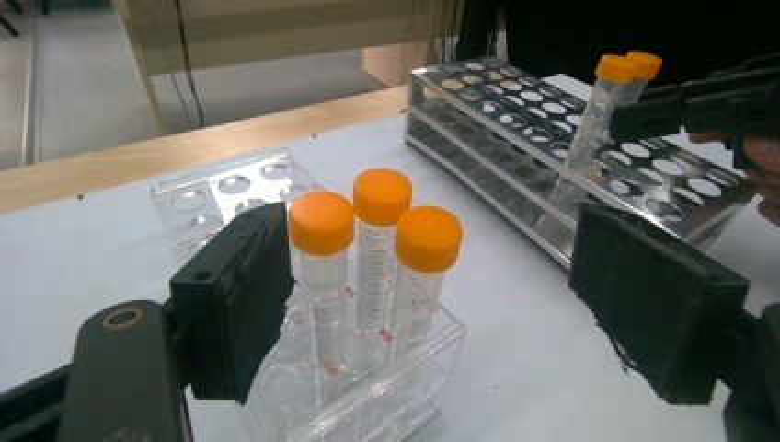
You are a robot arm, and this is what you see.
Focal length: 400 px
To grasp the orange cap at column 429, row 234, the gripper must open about 2.0 cm.
